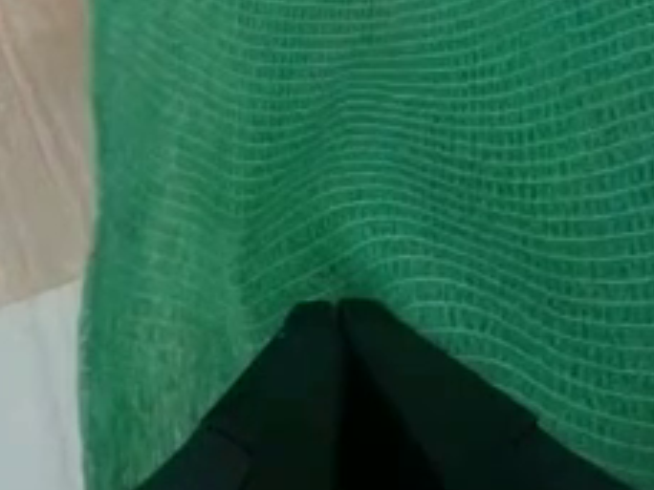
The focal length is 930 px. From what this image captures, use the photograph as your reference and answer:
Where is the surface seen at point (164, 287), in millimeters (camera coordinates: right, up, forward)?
(-20, -5, 115)

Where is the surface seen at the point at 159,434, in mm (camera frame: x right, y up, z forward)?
(-19, -22, 106)

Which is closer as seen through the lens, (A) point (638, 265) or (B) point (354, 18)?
(A) point (638, 265)

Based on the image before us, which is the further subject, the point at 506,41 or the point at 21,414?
the point at 506,41

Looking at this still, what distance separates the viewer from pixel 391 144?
0.12 meters

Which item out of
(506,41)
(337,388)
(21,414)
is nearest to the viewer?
(337,388)

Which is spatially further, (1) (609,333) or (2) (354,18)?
(2) (354,18)

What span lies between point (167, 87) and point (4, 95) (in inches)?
0.97

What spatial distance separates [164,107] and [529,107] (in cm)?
4.9

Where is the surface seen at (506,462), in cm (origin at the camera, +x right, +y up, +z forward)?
(1.3, -1.6, 7.0)

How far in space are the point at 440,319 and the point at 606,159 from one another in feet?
0.10

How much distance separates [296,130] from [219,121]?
0.43 inches

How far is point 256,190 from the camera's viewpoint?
12.4 centimetres

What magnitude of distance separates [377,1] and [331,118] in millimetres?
22

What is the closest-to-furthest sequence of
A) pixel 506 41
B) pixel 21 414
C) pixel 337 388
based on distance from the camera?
pixel 337 388 < pixel 21 414 < pixel 506 41

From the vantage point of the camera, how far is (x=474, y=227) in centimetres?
11.9

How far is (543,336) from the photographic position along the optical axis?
0.11 metres

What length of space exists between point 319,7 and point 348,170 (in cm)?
3.0

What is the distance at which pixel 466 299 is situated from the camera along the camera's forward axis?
11.3 cm

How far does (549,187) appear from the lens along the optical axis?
0.396 ft

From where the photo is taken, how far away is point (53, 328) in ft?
0.36

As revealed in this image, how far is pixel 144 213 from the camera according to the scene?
0.395 feet

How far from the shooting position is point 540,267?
0.12 metres
